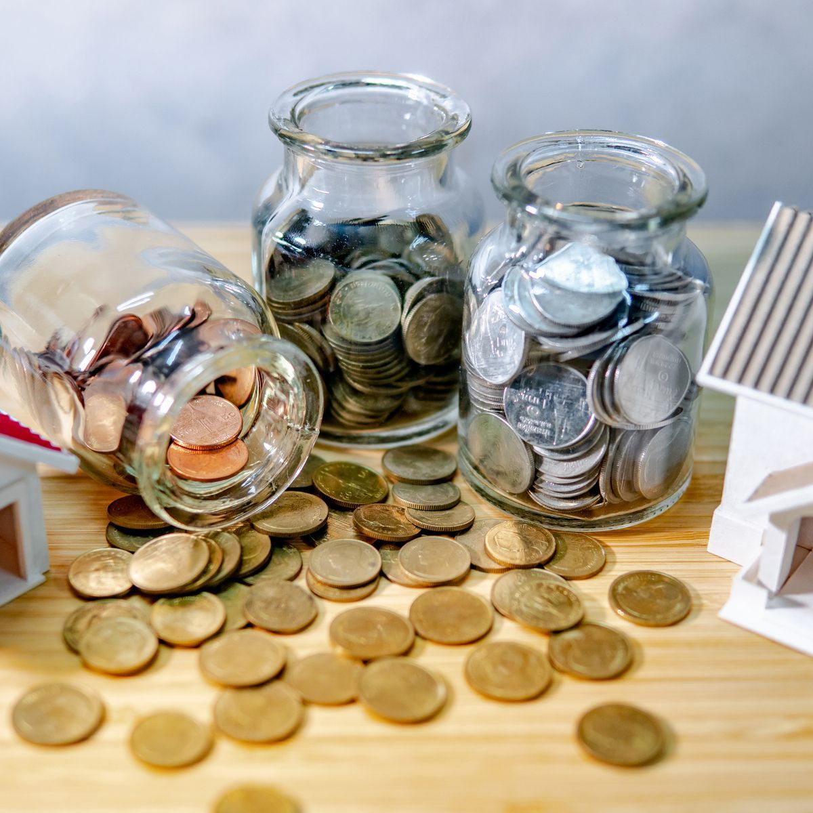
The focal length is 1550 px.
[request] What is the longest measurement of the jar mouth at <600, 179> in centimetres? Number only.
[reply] 4.8
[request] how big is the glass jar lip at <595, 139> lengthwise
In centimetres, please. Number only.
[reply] 4.6
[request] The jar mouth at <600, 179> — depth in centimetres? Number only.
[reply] 35.6
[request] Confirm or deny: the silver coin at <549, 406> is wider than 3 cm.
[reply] No.
